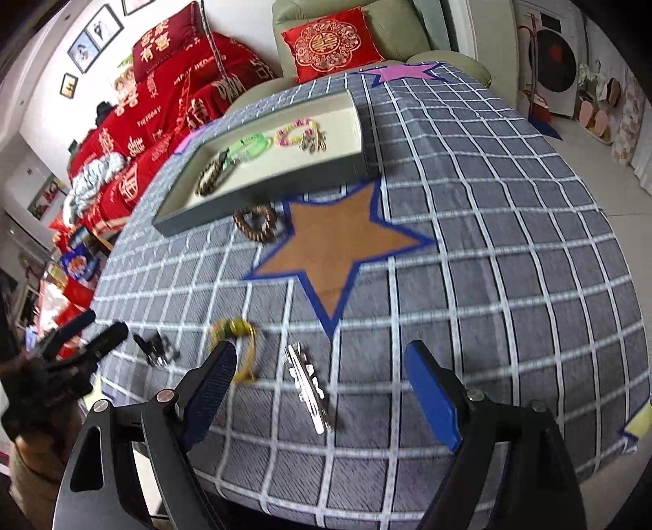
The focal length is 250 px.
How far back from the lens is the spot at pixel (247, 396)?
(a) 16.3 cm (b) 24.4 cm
a

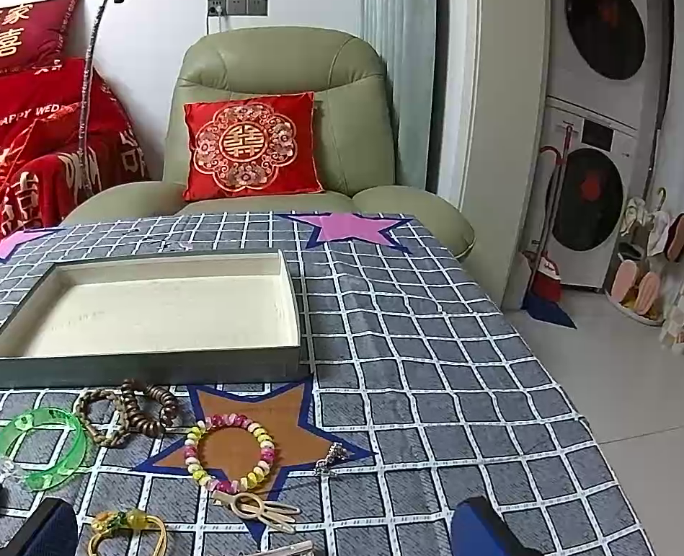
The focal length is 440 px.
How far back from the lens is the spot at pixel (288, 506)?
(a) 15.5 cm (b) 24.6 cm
b

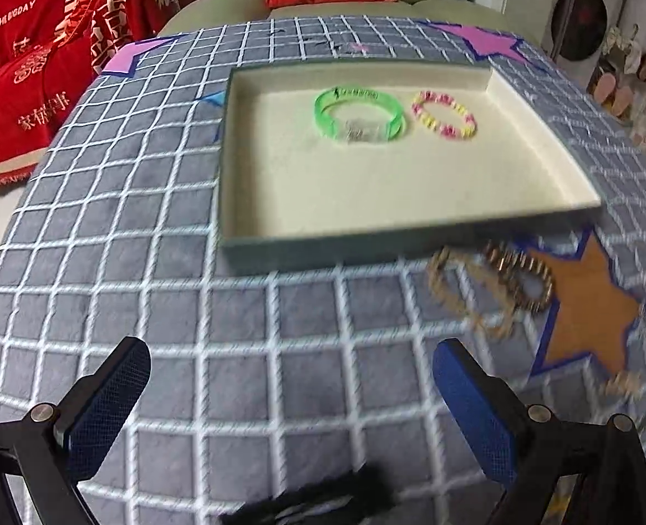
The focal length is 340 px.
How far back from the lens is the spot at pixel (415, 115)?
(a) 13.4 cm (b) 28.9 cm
b

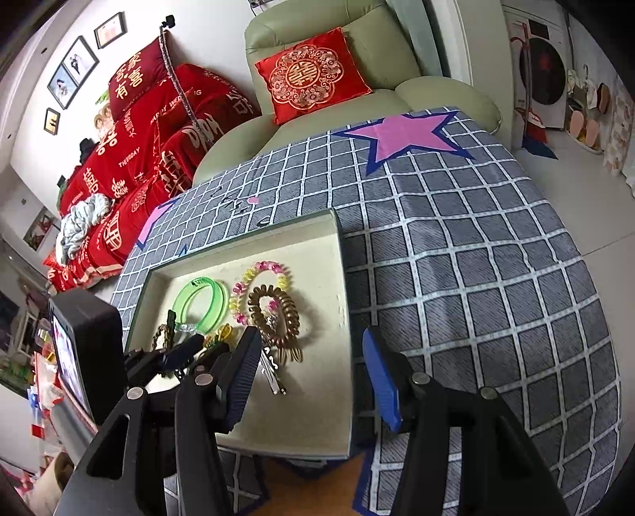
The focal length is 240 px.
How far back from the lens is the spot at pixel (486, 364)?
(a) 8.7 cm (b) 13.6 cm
b

